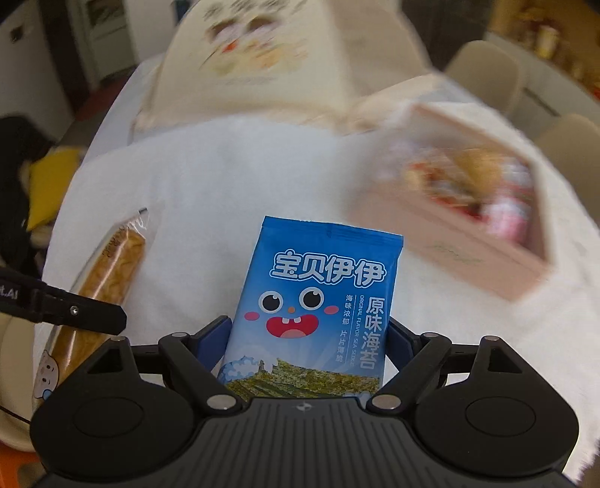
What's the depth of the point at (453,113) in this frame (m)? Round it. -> ~0.46 metres
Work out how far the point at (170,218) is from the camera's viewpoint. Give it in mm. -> ~295 millimetres
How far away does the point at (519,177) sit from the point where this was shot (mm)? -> ~287 millimetres
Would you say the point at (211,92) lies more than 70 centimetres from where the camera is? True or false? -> false
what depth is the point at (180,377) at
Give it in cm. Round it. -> ~6 centimetres
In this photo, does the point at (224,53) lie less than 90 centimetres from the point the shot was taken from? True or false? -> true
